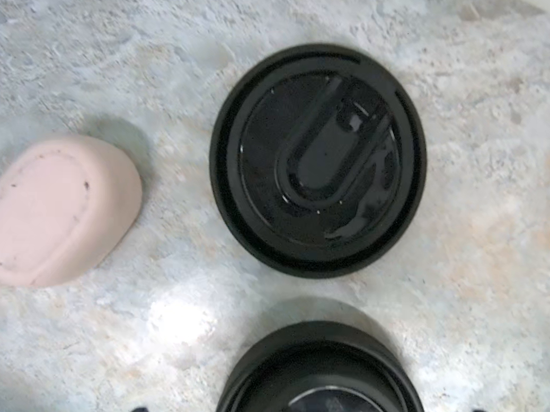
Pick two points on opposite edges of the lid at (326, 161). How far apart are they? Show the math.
Physical size ≈ 8.1 cm
Endpoints: (210, 161), (425, 161)
Size in the image = 425 - 210 = 215 px
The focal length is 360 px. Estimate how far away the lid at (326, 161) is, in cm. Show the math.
Distance = focal length × physical size / size in the image = 360 × 8.1 / 215 = 13.6 cm
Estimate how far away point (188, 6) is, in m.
0.147
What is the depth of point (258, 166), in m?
0.125
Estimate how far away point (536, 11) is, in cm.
15.2
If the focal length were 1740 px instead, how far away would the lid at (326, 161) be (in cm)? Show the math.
Distance = focal length × physical size / size in the image = 1740 × 8.1 / 215 = 65.6 cm
